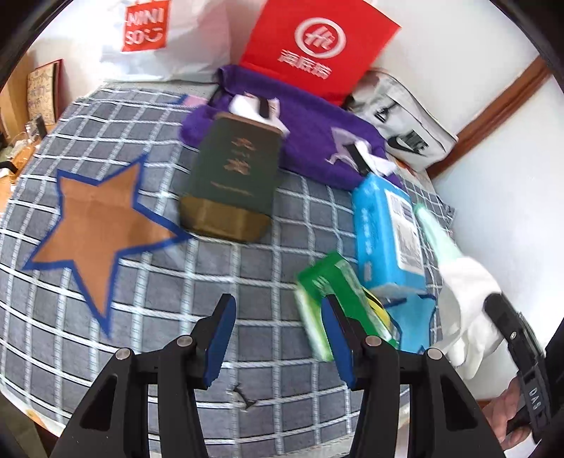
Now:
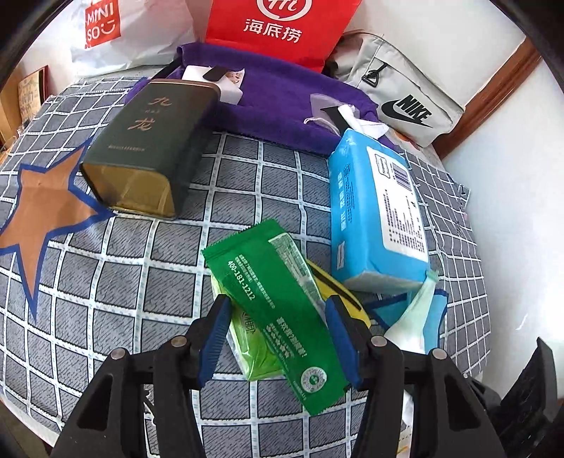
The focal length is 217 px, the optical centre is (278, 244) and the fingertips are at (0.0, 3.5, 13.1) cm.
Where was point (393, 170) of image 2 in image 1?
[402, 208]
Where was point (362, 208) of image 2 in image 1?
[384, 240]
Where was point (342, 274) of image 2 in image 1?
[370, 285]
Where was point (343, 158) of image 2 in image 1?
[368, 198]
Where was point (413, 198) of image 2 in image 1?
[415, 229]
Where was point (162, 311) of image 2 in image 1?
[252, 318]
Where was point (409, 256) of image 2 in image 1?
[413, 272]
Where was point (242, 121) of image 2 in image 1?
[292, 161]
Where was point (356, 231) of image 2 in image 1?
[380, 256]
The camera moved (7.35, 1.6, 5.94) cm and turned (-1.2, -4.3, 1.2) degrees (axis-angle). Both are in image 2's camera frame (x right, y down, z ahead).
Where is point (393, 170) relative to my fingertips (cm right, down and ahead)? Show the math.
Same point in image 1: (402, 208)
Lens distortion: too large to triangulate
Depth by eye ≈ 19.2 cm
Right of the camera ≈ 11.8 cm
Down from the camera ≈ -7.7 cm
Offset = (right, down, depth) − fingertips = (11.8, -7.7, 19.2) − (0.0, 3.5, 13.1) = (11.8, -11.2, 6.1) cm
Between the fingers? no
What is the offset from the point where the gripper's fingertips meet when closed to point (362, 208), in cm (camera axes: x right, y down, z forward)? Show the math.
Same point in image 1: (384, 240)
Lens distortion: too large to triangulate
Depth by eye ≈ 15.8 cm
Right of the camera ≈ 6.5 cm
Down from the camera ≈ -2.8 cm
Offset = (right, down, depth) − fingertips = (6.5, -2.8, 15.8) − (0.0, 3.5, 13.1) = (6.5, -6.3, 2.7) cm
Between the fingers? no
